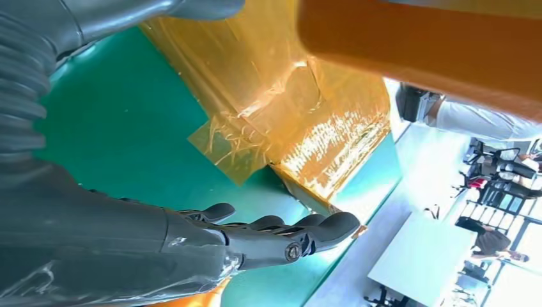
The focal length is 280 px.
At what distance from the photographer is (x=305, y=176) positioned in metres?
0.41

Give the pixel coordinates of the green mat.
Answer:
(121, 128)

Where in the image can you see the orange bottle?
[434, 45]

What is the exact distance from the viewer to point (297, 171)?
0.39m

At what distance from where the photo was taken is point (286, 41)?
12.29 inches
